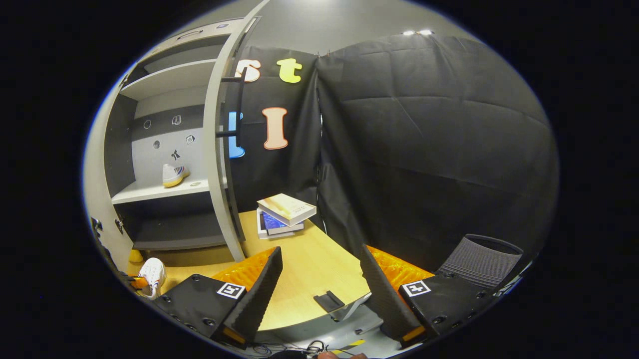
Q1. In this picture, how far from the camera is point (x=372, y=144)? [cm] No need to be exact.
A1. 73

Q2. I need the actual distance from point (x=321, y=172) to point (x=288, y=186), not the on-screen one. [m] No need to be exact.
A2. 0.25

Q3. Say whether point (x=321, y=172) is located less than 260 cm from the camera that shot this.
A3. yes

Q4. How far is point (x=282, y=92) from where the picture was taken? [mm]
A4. 856

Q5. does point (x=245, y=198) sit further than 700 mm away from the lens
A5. yes

